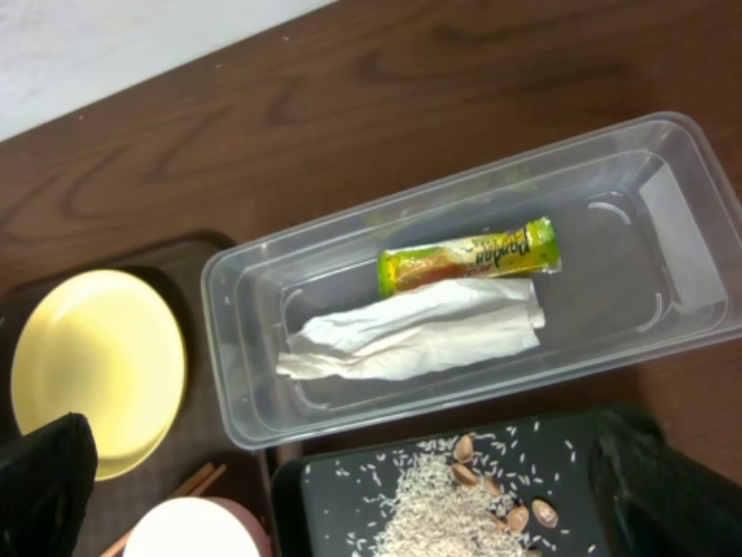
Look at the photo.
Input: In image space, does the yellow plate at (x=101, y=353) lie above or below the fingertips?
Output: above
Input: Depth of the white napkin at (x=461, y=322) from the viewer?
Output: 35.8 cm
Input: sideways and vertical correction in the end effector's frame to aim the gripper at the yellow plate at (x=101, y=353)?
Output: 22.4 cm left, 19.1 cm down
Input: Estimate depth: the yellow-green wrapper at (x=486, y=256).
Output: 36.6 cm
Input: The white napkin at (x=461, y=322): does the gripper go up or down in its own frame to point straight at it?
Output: down
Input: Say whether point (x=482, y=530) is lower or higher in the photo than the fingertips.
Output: lower
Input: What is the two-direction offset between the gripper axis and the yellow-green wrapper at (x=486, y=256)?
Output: 10.8 cm right, 6.7 cm down
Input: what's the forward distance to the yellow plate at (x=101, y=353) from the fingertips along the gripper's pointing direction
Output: 32.6 cm
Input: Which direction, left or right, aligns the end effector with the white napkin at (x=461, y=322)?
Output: right
